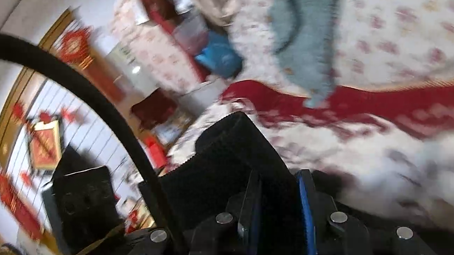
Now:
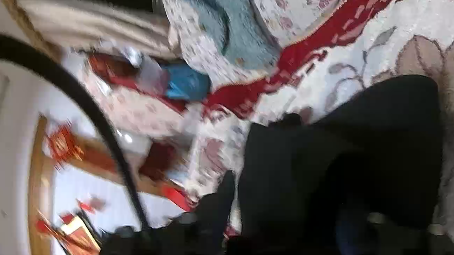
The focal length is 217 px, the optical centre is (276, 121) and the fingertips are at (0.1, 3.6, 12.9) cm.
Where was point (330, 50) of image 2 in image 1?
[393, 129]
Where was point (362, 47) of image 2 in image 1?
[431, 156]
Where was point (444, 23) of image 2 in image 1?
out of view
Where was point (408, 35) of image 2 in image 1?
out of view
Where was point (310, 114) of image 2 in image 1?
[351, 184]
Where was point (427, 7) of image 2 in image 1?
out of view
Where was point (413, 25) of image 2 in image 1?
out of view
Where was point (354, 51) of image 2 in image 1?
[420, 152]
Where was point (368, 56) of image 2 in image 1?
[436, 173]
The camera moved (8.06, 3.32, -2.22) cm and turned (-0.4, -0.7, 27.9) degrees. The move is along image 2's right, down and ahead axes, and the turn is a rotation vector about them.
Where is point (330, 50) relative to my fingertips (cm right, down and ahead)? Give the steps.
In image 1: (393, 129)
Lens distortion: too large to triangulate
Estimated depth ≈ 30.5 cm
Right of the camera ≈ 8.1 cm
Down from the camera ≈ -10.7 cm
Offset = (right, down, depth) - fingertips = (8.1, -10.7, 30.5) - (0.1, 3.6, 12.9) = (8.0, -14.3, 17.6) cm
If I closed now, would that point be between the fingertips? no
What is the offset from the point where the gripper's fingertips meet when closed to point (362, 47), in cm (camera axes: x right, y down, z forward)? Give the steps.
In image 1: (431, 156)
Lens distortion: too large to triangulate
Estimated depth ≈ 21.6 cm
Right of the camera ≈ 9.6 cm
Down from the camera ≈ -8.2 cm
Offset = (right, down, depth) - fingertips = (9.6, -8.2, 21.6) - (0.1, 3.6, 12.9) = (9.5, -11.8, 8.7) cm
If I closed now, would that point be between the fingertips? no
